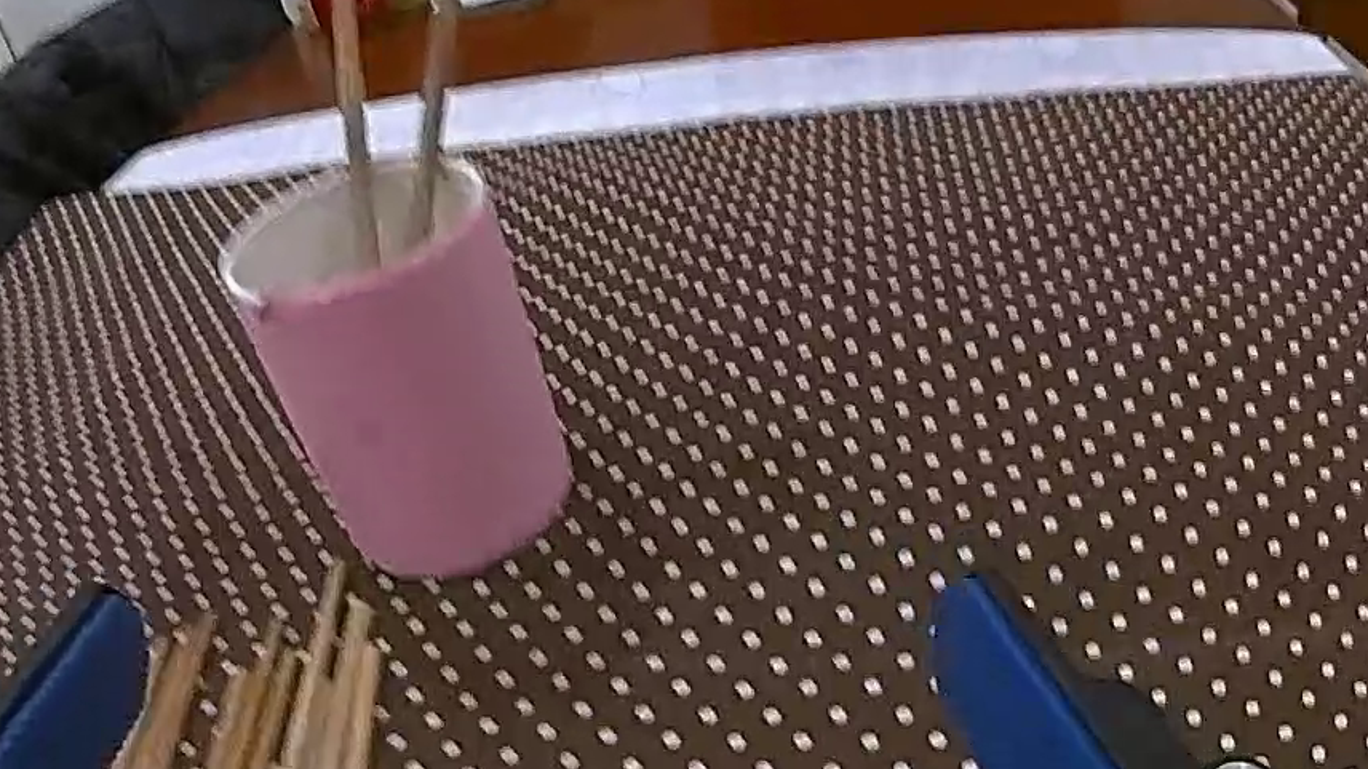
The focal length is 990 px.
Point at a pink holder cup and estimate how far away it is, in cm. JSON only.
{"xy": [414, 389], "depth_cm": 26.7}
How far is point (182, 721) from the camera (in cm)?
27.9
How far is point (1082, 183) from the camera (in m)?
0.385
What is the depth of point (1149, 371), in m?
0.288
